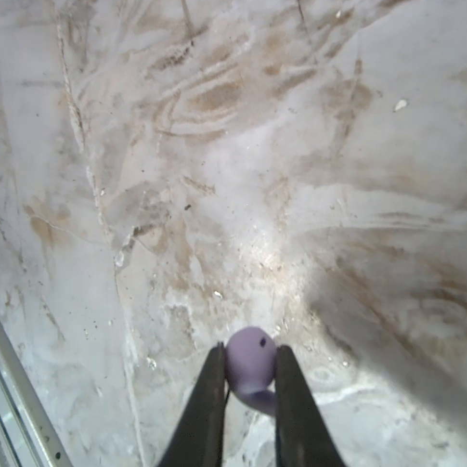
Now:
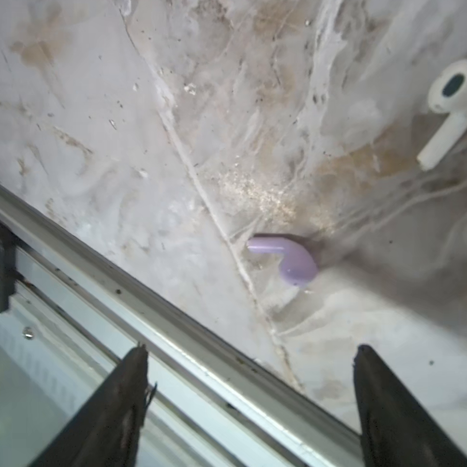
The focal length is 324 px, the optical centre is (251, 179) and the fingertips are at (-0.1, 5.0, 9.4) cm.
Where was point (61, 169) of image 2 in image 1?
[38, 330]
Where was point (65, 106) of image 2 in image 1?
[53, 287]
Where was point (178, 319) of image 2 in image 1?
out of view
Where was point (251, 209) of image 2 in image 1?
out of view
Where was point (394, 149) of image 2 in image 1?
out of view
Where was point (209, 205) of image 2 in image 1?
[143, 462]
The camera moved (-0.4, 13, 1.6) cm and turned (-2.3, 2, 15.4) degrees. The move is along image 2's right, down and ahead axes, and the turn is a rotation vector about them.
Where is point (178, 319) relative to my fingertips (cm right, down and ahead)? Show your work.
In image 1: out of view, so can't triangulate
Depth: about 19.1 cm
Right of the camera: about -4.3 cm
Down from the camera: about 7.7 cm
From the fingertips = (right, down, depth) - fingertips = (-4.3, 7.7, 19.1) - (-0.1, 5.0, 9.4) = (-4.2, 2.7, 9.7) cm
Between the fingers? no
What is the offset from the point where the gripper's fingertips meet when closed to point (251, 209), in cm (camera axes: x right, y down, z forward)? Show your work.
In image 1: out of view, so can't triangulate
Depth: about 14.7 cm
Right of the camera = (x - centre x) * depth / focal length = (251 - 251) * 14.7 / 324 = 0.0 cm
Down from the camera = (y - centre y) * depth / focal length = (209 - 179) * 14.7 / 324 = 1.4 cm
From the fingertips = (right, down, depth) - fingertips = (0.0, 1.4, 14.7) - (-0.1, 5.0, 9.4) = (0.1, -3.6, 5.3) cm
Between the fingers? no
